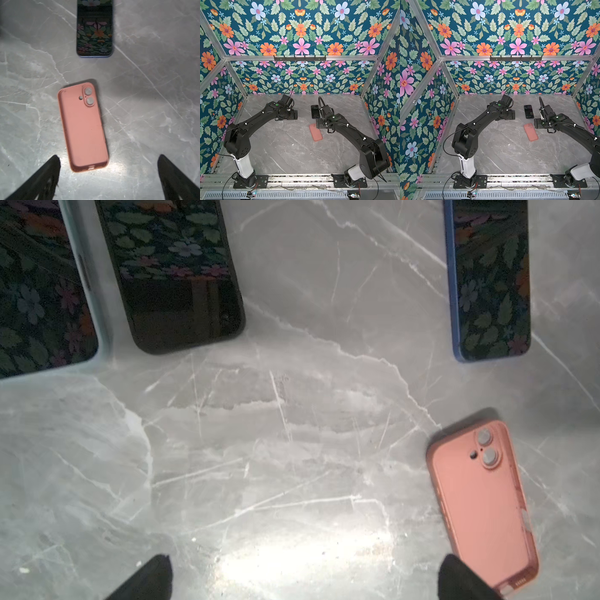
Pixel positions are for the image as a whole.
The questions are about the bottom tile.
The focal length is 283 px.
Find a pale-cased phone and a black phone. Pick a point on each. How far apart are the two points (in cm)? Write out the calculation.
Pale-cased phone: pixel (9, 270), depth: about 16.8 cm
Black phone: pixel (168, 249), depth: about 18.3 cm
Gap across the image: about 9.0 cm
Depth gap = 18.3 - 16.8 = 1.5 cm
Straight-line distance = sqrt(gap across the image^2 + depth gap^2) = sqrt(9.0^2 + 1.5^2) = 9.1 cm
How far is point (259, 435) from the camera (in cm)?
21.2
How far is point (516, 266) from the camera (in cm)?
23.8
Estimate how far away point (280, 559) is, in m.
0.222
